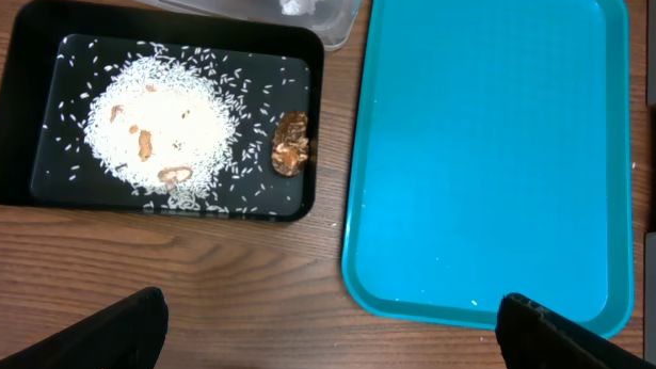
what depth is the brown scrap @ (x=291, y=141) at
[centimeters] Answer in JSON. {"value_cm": 32.3}
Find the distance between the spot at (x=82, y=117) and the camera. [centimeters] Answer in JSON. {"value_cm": 32.6}
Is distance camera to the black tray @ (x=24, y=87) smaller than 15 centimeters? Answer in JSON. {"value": false}
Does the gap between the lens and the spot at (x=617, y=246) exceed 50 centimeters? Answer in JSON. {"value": false}
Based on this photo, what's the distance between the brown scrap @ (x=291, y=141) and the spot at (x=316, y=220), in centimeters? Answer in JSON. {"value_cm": 8.0}
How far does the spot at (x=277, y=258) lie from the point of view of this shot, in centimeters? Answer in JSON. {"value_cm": 32.9}
